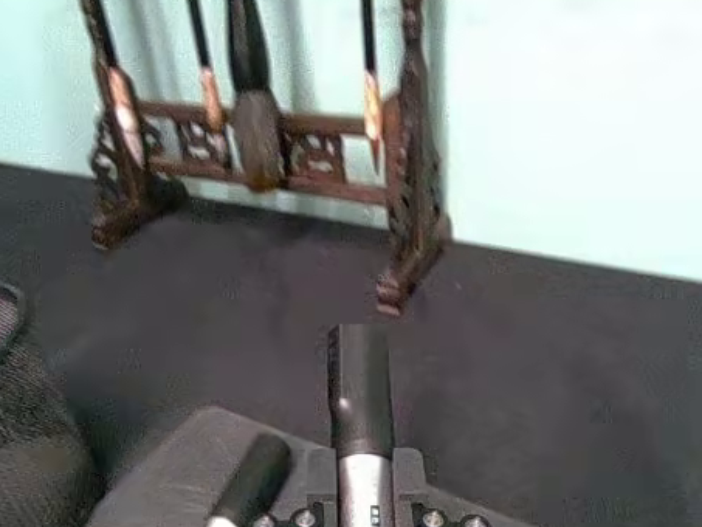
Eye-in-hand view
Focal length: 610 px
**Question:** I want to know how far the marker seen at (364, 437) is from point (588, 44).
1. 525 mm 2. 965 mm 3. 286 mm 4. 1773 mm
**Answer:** 3.

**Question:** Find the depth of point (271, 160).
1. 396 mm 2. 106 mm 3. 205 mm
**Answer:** 1.

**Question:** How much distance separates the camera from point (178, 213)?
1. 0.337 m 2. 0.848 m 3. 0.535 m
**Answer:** 3.

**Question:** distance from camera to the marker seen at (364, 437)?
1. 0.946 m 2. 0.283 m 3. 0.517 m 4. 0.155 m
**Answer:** 4.

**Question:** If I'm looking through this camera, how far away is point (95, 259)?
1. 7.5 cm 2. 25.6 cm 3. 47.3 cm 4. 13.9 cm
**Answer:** 3.

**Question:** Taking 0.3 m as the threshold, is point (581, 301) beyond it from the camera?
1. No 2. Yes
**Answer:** 2.

